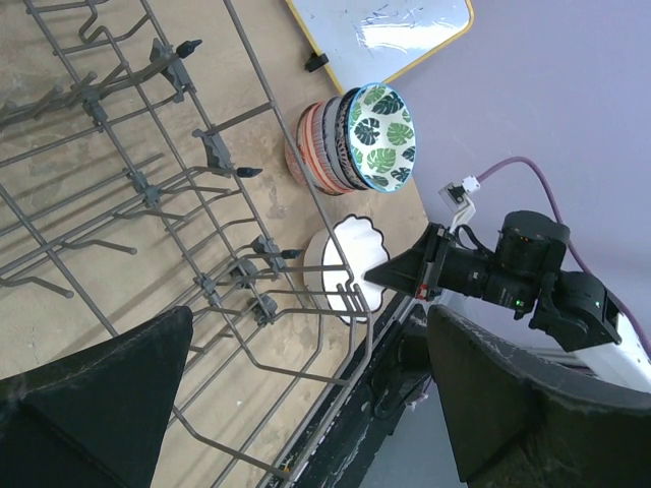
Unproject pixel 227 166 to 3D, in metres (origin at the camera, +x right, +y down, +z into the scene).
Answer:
(-0.091, -0.072, 0.349)

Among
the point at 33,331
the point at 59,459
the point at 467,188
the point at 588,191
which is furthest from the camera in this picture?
the point at 588,191

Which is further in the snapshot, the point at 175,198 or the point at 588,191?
the point at 588,191

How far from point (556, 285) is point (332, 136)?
305mm

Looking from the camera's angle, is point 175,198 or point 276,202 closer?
point 175,198

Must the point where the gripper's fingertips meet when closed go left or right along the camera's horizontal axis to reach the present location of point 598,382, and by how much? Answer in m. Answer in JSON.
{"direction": "right", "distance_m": 0.062}

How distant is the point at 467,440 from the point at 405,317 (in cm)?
61.0

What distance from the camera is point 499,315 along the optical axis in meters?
0.888

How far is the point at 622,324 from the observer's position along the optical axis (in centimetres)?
44.5

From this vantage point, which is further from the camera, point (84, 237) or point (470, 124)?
point (470, 124)

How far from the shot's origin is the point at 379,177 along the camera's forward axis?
48.9cm

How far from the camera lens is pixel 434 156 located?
0.770m

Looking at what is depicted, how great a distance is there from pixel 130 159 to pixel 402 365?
0.500 metres

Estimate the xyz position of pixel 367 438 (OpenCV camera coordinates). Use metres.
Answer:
(0.055, 0.286, 0.588)

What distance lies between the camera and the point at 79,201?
0.331 metres

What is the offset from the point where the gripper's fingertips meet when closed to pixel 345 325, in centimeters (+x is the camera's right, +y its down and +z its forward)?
(3.0, 9.0, 43.5)

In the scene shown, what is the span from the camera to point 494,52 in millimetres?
626

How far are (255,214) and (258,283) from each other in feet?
0.393

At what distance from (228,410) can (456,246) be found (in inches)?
13.16

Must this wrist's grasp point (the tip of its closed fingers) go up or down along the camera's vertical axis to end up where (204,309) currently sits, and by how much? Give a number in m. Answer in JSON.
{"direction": "down", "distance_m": 0.030}

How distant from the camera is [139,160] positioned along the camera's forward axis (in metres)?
0.374

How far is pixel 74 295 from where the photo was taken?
1.061 feet

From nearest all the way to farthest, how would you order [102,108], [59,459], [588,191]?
1. [59,459]
2. [102,108]
3. [588,191]

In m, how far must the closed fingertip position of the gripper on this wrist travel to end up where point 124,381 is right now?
0.067

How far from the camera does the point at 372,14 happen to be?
0.532 metres

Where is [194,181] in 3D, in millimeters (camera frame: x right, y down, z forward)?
(-130, -63, 379)

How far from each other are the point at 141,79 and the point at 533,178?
2.067 feet
